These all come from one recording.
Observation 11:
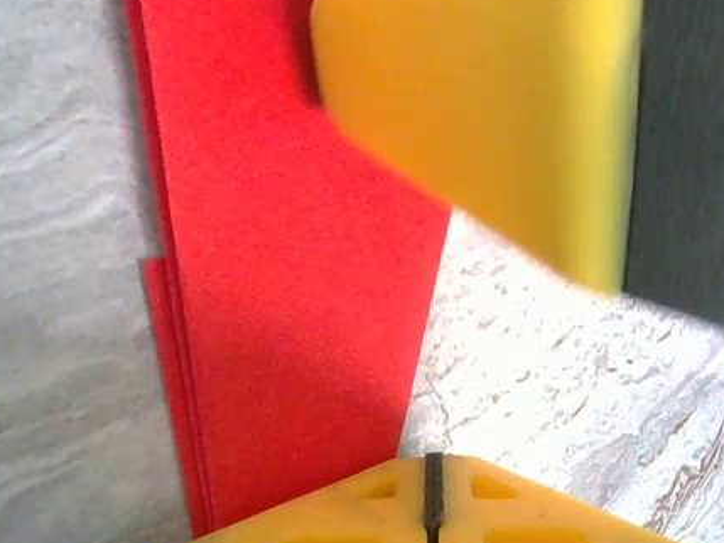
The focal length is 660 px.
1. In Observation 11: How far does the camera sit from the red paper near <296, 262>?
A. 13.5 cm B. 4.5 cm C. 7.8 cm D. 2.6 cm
C
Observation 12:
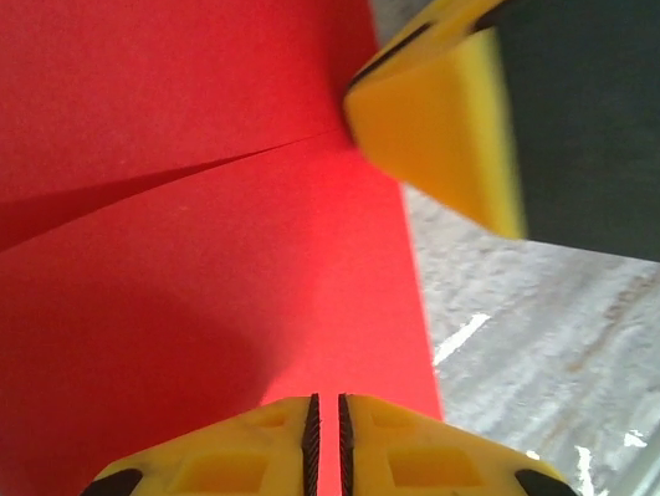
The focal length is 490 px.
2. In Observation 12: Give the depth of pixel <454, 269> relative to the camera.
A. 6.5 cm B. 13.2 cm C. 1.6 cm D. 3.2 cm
B
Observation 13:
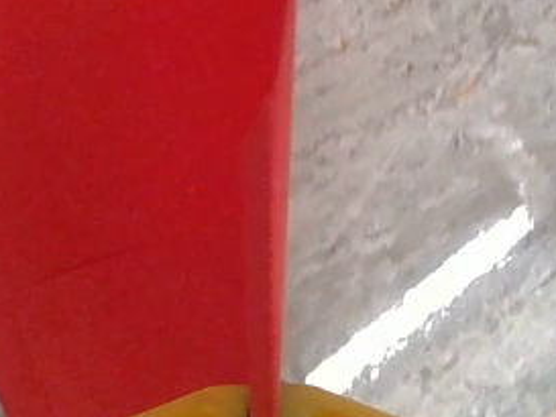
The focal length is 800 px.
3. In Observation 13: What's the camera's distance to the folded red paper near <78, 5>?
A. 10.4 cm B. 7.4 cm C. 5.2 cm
A
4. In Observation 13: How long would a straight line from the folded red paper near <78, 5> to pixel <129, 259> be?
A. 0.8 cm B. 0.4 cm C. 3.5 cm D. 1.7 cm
C
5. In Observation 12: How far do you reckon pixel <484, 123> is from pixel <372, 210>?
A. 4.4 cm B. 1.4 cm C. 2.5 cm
A
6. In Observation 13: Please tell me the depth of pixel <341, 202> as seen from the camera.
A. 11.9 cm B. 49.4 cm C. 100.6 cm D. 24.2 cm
A
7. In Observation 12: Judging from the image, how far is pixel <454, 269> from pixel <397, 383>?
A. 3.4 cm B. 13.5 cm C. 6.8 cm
A
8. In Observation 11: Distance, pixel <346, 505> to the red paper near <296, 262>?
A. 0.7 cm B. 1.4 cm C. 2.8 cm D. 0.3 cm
C
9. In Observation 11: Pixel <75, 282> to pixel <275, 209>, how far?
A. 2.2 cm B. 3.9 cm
A
